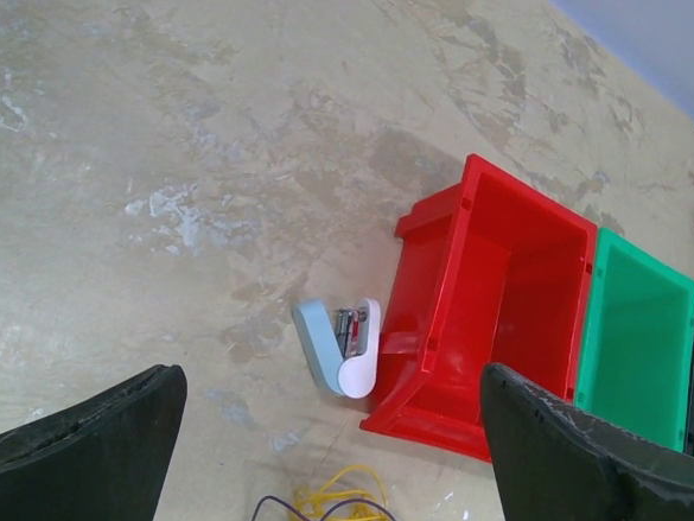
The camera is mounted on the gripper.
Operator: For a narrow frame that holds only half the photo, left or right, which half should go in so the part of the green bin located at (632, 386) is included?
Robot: right
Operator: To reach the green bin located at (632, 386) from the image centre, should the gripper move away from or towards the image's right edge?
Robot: towards
